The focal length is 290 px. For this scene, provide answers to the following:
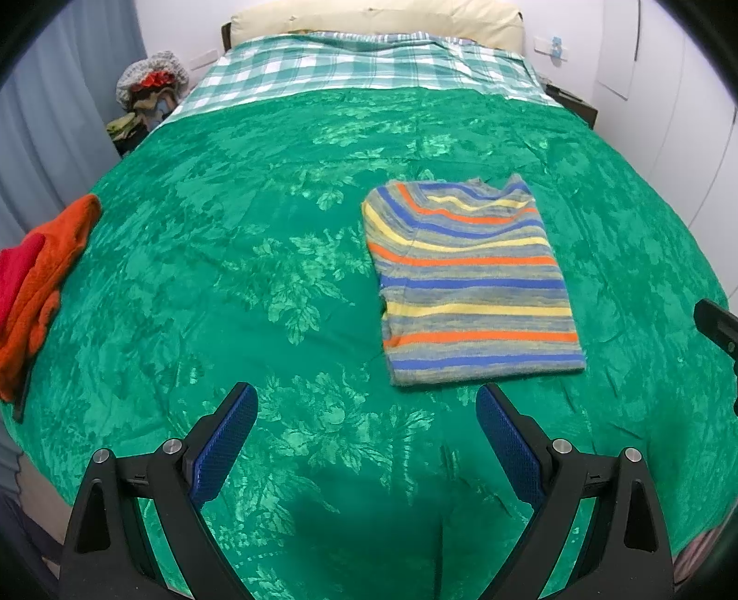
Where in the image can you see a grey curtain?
(48,119)

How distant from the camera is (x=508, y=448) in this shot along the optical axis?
81 millimetres

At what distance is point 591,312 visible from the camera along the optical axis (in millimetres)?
248

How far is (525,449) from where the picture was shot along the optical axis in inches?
2.73

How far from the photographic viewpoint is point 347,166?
1.384 feet

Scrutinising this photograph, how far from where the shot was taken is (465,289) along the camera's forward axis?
251 mm

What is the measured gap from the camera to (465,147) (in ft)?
1.511

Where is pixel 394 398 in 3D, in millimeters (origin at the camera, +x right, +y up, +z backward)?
(20, -77, -215)

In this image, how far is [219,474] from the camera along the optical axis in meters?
0.070

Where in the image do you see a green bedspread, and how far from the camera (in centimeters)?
(258,258), 31.0 centimeters

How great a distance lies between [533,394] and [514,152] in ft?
1.531

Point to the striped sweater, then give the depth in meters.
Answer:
(475, 281), 0.254 meters

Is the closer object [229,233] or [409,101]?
[229,233]

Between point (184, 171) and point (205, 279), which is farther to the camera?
point (184, 171)

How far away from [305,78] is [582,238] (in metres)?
1.229

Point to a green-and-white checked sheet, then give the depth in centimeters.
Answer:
(369, 63), 94.8 centimeters

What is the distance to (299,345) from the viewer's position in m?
0.245

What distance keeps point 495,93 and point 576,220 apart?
83.4 centimetres

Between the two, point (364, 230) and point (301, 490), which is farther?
point (364, 230)

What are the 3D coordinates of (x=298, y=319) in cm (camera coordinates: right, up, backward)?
(-6.5, -1.8, -26.0)

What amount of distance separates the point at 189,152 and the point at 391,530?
2.765ft
